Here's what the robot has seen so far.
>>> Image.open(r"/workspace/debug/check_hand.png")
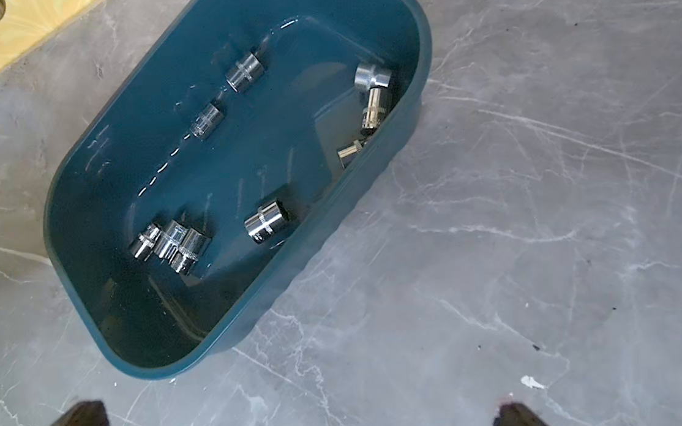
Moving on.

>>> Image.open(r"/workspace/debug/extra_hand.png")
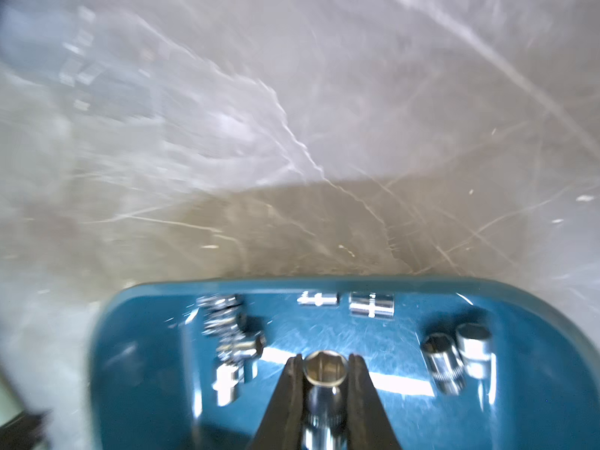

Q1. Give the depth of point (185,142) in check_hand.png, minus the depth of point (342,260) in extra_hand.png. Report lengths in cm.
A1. 13.5 cm

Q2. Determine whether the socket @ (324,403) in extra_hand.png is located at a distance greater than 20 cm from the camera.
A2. no

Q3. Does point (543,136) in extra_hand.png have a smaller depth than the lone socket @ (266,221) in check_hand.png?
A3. yes

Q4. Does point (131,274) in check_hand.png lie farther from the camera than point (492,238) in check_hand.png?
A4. yes

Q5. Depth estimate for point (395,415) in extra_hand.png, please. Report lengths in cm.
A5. 16.4 cm

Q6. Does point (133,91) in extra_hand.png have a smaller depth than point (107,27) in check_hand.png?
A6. yes

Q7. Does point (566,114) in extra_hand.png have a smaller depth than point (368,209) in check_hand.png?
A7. yes

